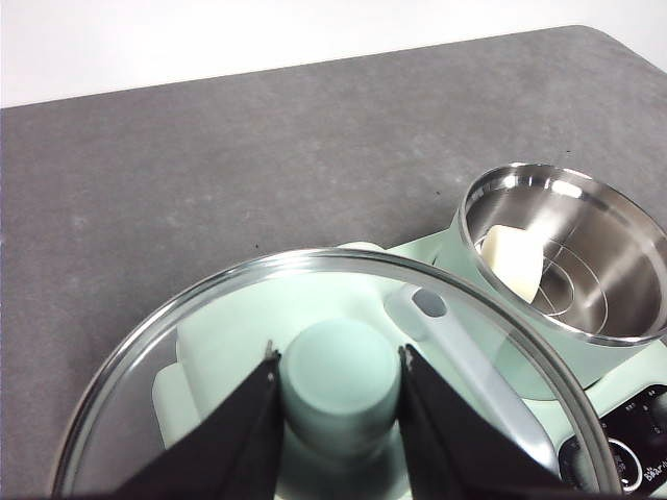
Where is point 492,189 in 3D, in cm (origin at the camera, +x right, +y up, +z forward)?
(11.5, 4.7, 36.1)

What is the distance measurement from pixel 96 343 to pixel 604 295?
0.40 metres

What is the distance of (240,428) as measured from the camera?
0.276ft

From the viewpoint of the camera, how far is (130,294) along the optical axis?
40.4 cm

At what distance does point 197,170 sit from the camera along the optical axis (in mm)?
511

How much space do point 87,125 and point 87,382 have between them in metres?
0.31

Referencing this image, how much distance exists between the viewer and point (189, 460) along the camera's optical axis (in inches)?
2.95

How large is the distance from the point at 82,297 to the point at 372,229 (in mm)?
274

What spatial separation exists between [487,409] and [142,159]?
44.8 cm

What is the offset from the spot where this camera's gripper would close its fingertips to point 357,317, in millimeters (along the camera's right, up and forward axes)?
(6, 2, 75)

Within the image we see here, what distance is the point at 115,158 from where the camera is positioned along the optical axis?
0.50 metres

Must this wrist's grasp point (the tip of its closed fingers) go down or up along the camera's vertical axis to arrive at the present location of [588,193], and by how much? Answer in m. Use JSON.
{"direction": "up", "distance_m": 0.075}

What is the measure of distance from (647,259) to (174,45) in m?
0.54

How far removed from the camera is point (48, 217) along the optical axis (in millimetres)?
441

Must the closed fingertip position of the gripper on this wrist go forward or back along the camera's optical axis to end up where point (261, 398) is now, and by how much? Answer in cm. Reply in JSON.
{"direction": "back", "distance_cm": 2.8}

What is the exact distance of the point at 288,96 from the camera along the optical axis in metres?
0.62

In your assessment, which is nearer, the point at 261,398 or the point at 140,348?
the point at 261,398

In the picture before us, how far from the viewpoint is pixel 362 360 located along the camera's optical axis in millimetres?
108

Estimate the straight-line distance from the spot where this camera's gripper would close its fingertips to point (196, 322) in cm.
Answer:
7.3

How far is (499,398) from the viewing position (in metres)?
0.19

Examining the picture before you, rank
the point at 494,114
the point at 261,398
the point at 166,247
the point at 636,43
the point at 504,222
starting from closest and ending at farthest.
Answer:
the point at 261,398 → the point at 504,222 → the point at 166,247 → the point at 494,114 → the point at 636,43

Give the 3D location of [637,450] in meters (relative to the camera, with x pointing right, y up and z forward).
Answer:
(0.202, -0.137, 0.323)

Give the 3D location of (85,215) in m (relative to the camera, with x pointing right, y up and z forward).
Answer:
(-0.241, 0.033, 0.450)

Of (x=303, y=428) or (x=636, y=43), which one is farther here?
(x=636, y=43)

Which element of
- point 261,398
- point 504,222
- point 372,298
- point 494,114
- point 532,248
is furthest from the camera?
point 494,114

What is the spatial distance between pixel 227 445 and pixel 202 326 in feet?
0.33

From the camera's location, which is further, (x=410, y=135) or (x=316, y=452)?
(x=410, y=135)
